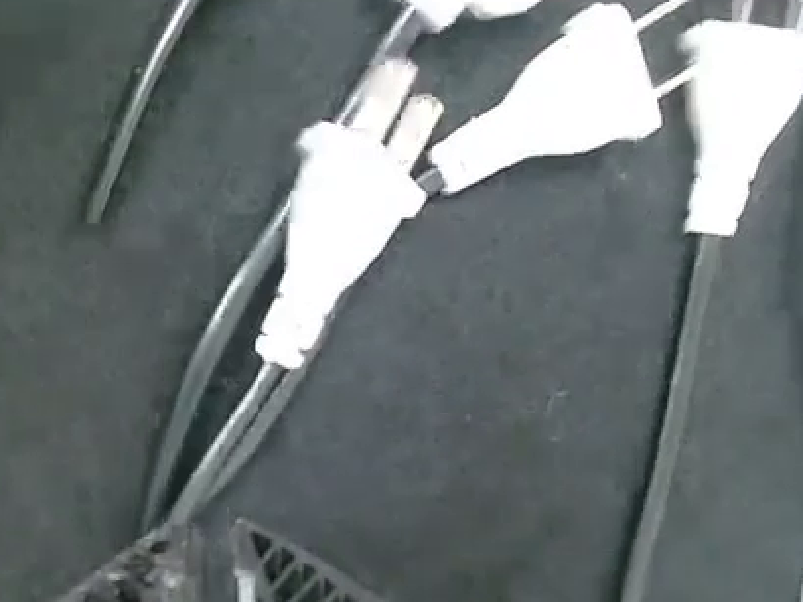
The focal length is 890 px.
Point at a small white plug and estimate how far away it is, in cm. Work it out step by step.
Location: (752, 70)
Opposite edges: (735, 231), (758, 25)
Size in pixels = √((758 − 735)² + (231 − 25)²) = 207 px
Real size ≈ 3.9 cm
Depth = focal length × real size / size in pixels = 890 × 3.9 / 207 = 16.8 cm
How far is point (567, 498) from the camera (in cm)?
19.2
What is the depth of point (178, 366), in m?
0.164
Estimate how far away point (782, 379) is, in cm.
20.0
